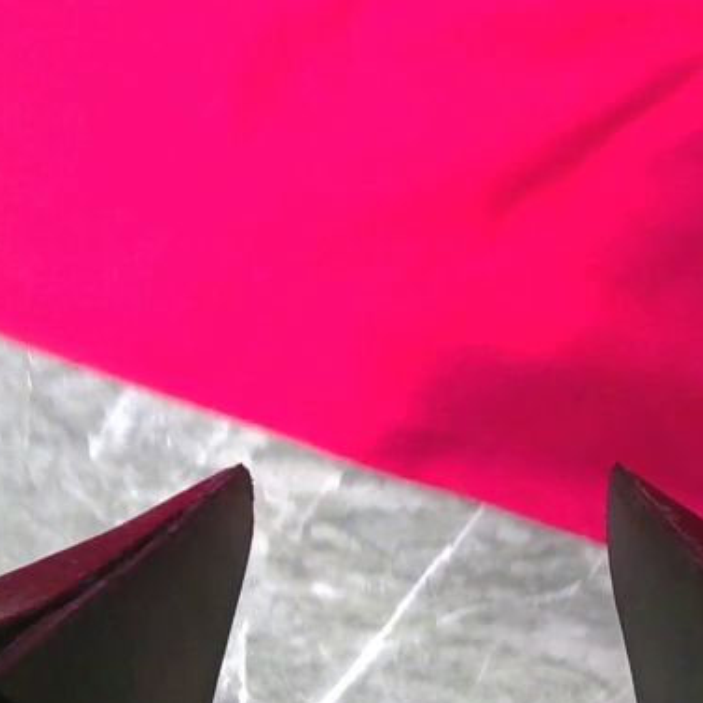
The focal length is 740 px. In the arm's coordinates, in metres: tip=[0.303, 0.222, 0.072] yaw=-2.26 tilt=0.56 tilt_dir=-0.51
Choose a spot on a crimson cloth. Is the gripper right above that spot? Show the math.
Crimson cloth: pixel (504, 224)
Going straight down, the gripper lands at: (457, 398)
Gap right in the image ≈ 0.012 m
Gap up in the image ≈ 0.048 m
Image right, in the arm's axes = (cos(yaw), sin(yaw)) = (cos(-2.26), sin(-2.26)) = (-0.636, -0.772)
Image up, in the arm's axes = (-sin(yaw), cos(yaw)) = (0.772, -0.636)
Move = gap right · image right + gap up · image up = 0.012 · (-0.636, -0.772) + 0.048 · (0.772, -0.636) = (0.029, -0.040) m
New position = tip + move = (0.303, 0.222) + (0.029, -0.040) = (0.332, 0.182) m
Length of the move = √(0.029² + (-0.040)²) = 0.049 m
Lined up (within 0.02 m)? 0.049 ≥ 0.02, so no
